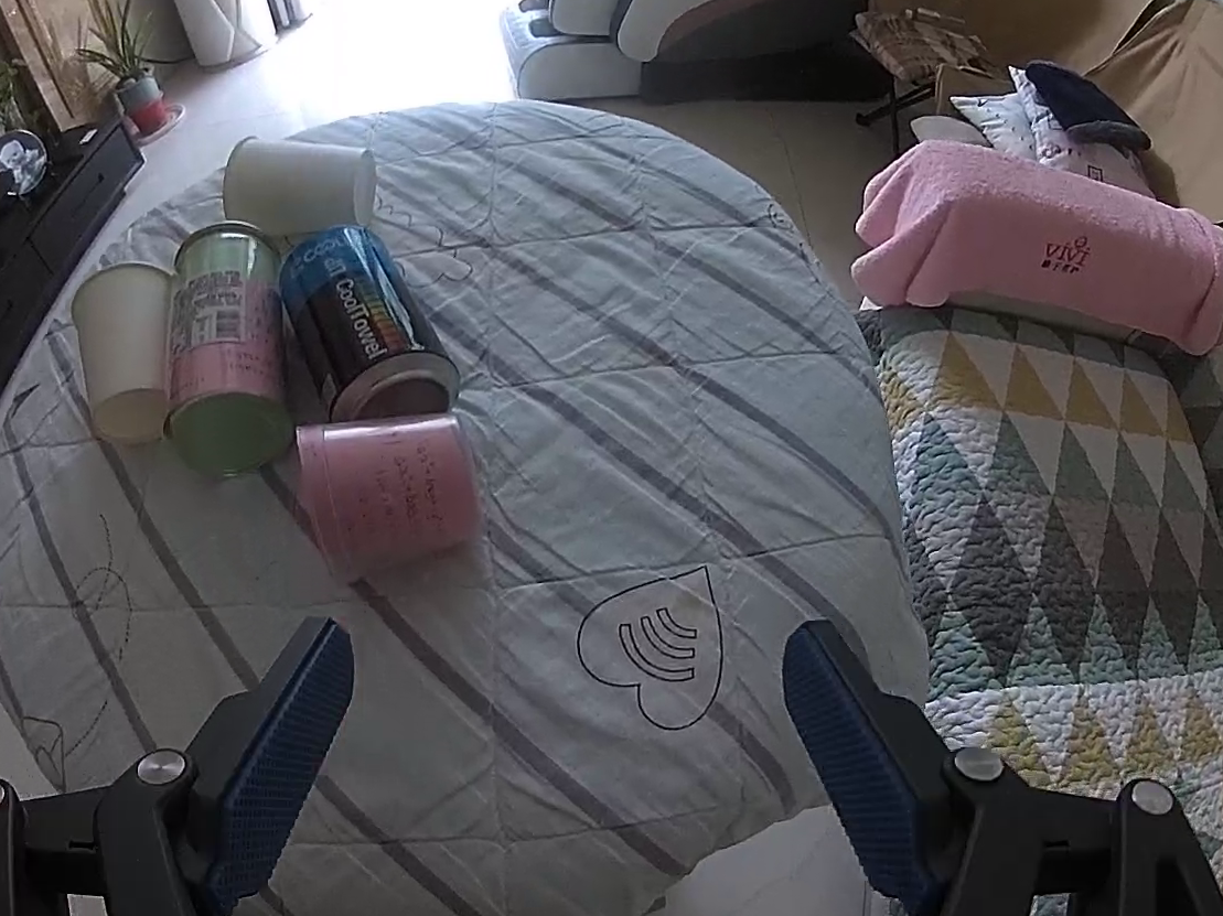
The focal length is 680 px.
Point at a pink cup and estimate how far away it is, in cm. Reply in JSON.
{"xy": [389, 492], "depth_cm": 26.0}
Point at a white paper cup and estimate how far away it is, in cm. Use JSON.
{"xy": [120, 308], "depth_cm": 31.4}
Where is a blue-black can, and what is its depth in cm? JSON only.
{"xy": [371, 353], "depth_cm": 28.7}
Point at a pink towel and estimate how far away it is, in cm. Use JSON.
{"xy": [959, 218], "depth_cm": 68.3}
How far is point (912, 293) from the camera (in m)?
0.78
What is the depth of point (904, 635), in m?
0.30
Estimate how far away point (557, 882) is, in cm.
22.8
